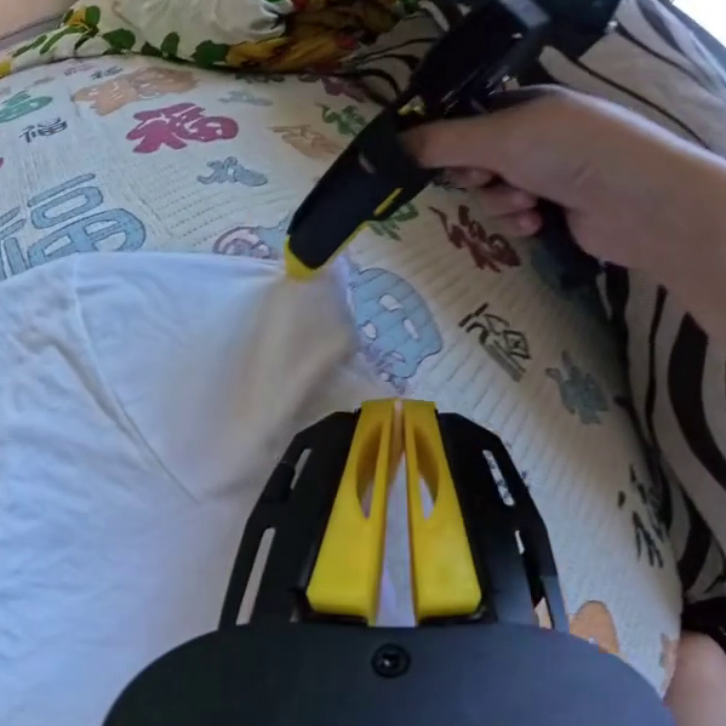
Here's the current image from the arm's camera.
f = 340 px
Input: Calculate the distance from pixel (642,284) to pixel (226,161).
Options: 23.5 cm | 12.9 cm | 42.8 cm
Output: 42.8 cm
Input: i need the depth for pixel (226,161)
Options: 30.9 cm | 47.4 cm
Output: 30.9 cm
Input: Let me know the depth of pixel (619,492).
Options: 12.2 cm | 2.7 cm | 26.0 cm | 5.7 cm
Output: 26.0 cm
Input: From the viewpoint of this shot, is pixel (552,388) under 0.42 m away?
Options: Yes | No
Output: Yes
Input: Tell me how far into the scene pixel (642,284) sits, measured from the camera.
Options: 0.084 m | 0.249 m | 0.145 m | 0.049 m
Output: 0.249 m
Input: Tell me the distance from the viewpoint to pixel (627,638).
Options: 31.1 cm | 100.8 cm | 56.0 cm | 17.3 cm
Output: 17.3 cm
